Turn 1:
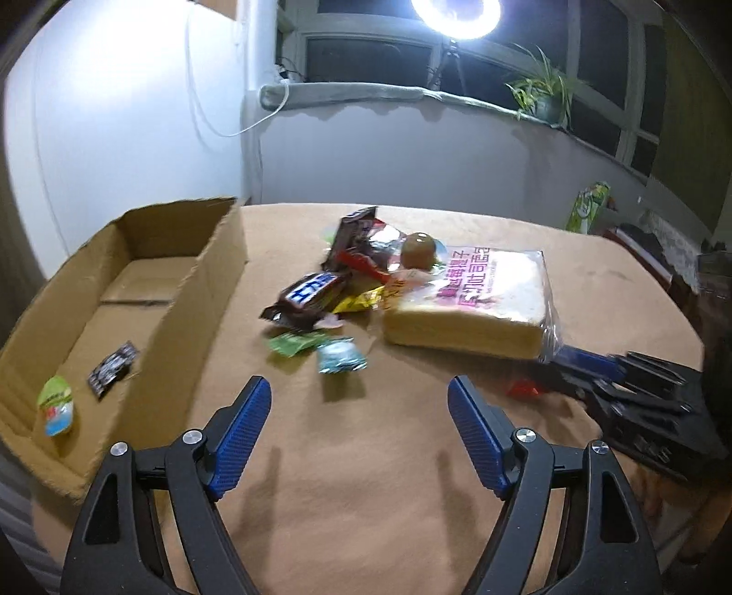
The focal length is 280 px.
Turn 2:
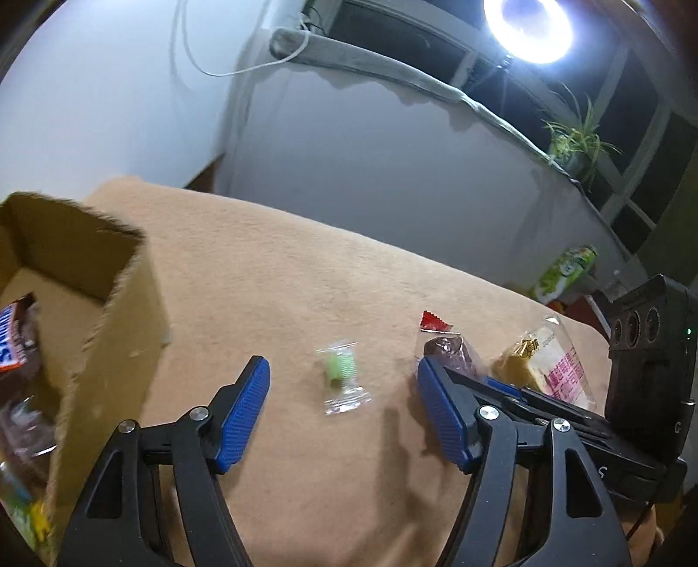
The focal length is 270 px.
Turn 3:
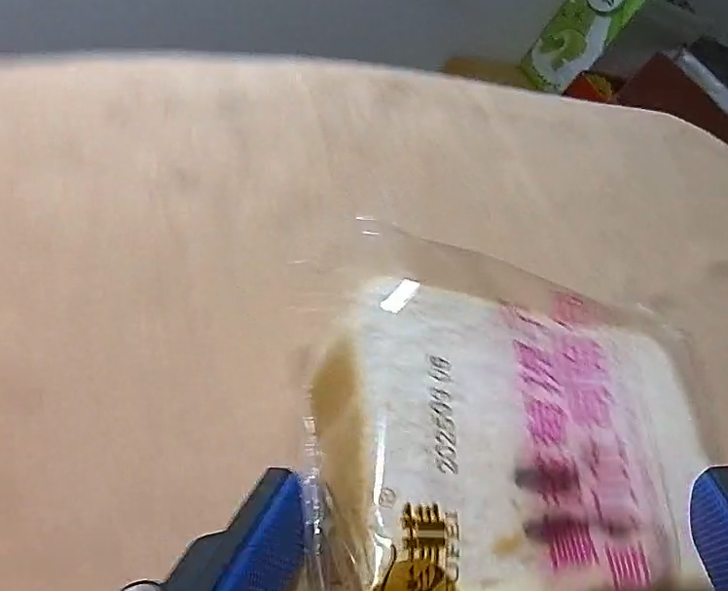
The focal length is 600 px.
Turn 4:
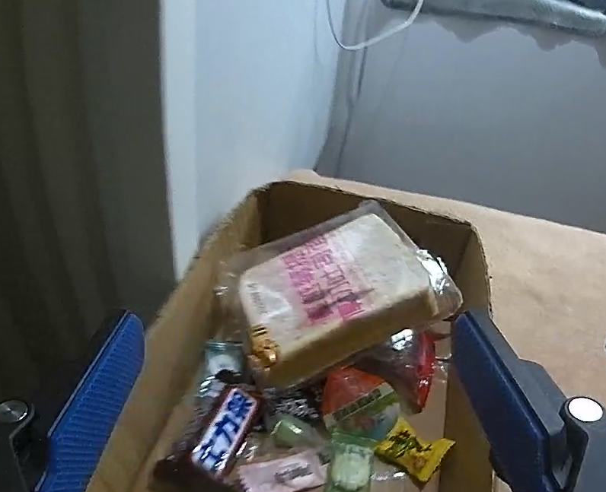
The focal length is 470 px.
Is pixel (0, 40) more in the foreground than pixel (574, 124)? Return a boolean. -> True
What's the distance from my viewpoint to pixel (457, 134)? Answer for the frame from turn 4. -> The camera is 82.8 centimeters from pixel (457, 134).
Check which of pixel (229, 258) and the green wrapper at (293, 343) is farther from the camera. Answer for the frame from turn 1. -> Pixel (229, 258) is the more distant one.
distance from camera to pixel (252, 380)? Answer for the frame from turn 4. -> Depth: 25.8 centimeters.
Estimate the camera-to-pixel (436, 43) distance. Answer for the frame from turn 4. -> It's roughly 74.1 centimeters from the lens.
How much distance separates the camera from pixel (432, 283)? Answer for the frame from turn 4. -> Depth: 25.1 centimeters.
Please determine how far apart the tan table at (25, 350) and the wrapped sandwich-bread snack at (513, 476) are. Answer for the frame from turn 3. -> approx 11.0 centimeters
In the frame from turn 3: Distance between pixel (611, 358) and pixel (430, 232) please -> Straight line: 9.4 centimeters.
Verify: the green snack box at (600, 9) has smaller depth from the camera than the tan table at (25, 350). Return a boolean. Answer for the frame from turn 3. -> False
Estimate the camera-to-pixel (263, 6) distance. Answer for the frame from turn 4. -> 30.5 centimeters or so.
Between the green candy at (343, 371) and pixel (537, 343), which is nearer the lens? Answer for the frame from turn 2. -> Going with the green candy at (343, 371).
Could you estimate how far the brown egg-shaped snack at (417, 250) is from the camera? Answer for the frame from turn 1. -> Roughly 18.8 centimeters from the viewpoint.
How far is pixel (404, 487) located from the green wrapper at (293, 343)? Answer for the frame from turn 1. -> It's about 11.2 centimeters.
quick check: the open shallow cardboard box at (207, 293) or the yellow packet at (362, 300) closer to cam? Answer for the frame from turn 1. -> The open shallow cardboard box is closest.
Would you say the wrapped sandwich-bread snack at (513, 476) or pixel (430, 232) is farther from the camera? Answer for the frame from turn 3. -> I'd go with pixel (430, 232).
